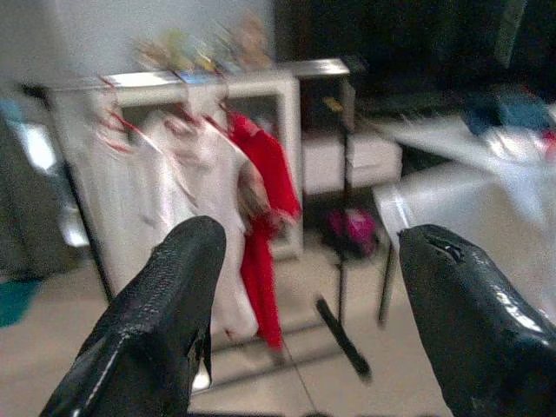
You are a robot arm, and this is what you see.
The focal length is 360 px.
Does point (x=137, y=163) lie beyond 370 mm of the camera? Yes.
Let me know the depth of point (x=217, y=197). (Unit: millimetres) 816 mm.
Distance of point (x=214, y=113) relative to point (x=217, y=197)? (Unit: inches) Estimated: 7.9 in.
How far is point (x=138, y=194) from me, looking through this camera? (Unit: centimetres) Maybe 80.9 cm.
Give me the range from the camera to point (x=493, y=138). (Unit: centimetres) 79.0 cm or so.
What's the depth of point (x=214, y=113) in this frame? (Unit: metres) Estimated at 0.834 m.
